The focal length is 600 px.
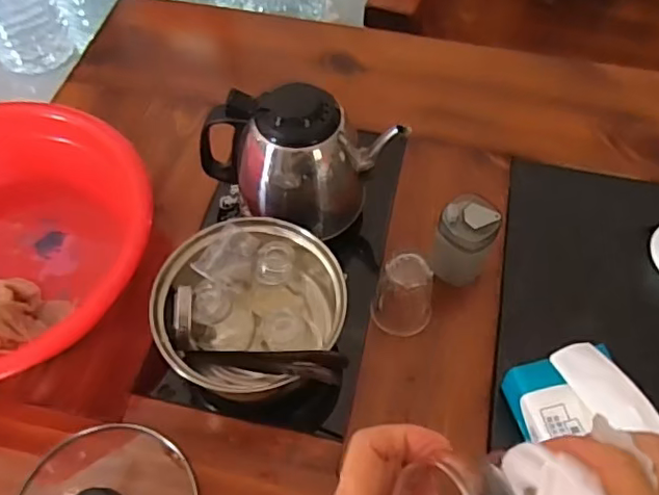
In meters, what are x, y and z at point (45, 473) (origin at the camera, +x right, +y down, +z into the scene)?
(-0.251, 0.200, 0.533)

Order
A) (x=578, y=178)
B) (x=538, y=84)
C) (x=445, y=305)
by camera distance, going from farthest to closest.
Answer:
(x=538, y=84) → (x=578, y=178) → (x=445, y=305)

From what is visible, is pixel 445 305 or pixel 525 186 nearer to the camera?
pixel 445 305

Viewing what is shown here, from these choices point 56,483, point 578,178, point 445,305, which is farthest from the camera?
point 578,178

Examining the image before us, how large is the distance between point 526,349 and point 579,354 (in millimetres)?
77

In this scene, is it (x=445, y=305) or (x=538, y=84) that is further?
(x=538, y=84)

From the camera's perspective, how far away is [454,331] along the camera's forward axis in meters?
0.591

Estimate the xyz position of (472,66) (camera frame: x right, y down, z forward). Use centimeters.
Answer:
(17.9, -22.7, 75.6)

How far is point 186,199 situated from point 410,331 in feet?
0.975

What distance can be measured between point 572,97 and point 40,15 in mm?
1600

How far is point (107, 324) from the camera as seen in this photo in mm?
584

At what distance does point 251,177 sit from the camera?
0.593 m

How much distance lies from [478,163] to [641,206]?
0.182 meters

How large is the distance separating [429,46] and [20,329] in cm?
58.6

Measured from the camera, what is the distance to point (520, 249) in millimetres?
642

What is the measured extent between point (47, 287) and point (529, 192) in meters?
0.523

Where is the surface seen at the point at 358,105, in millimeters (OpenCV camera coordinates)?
(36, -177, 755)

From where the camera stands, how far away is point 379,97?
0.754 m

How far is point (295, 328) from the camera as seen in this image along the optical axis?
502 millimetres

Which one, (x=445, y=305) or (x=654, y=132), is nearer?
(x=445, y=305)

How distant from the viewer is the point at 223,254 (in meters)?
0.533

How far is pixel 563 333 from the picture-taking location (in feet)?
1.922

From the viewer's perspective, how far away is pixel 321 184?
59.6 cm
